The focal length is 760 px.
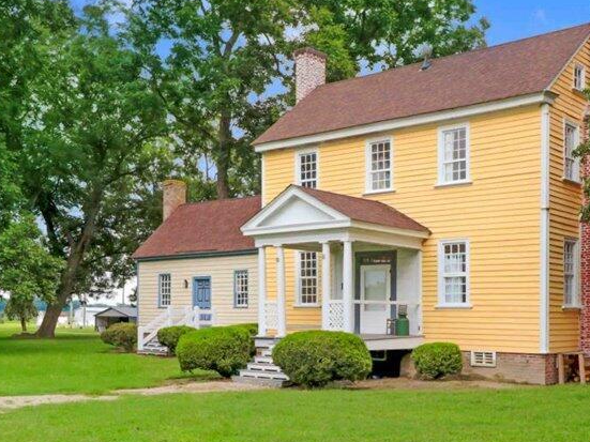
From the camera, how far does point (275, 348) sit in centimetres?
1715

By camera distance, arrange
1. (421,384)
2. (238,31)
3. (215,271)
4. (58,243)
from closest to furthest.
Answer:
1. (421,384)
2. (215,271)
3. (238,31)
4. (58,243)

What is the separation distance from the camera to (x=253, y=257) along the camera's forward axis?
88.6ft

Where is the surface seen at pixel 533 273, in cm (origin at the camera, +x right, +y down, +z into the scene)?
(576, 127, 1782)

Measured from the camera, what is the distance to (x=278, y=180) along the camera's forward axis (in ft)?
79.3

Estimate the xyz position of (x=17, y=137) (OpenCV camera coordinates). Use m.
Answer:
(-11.82, -3.63, 33.93)

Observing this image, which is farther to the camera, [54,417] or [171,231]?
[171,231]

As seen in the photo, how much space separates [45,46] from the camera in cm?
3257

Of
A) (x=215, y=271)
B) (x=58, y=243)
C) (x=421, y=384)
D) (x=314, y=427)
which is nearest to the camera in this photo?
(x=314, y=427)

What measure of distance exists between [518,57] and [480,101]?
238 centimetres

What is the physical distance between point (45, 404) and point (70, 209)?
3125cm

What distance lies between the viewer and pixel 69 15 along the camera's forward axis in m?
35.0

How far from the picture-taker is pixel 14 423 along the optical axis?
448 inches

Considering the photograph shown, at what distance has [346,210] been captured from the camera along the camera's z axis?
743 inches

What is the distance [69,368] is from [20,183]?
1719 centimetres

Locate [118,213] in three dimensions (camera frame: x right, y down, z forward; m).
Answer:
(-10.20, -0.48, 45.67)

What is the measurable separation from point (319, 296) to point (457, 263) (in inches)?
184

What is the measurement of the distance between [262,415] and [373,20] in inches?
1115

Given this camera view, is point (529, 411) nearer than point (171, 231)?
Yes

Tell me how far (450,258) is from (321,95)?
7.99 m

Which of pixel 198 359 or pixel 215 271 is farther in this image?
pixel 215 271

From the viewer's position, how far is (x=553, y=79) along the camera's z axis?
1767cm

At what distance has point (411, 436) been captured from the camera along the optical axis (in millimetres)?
9666
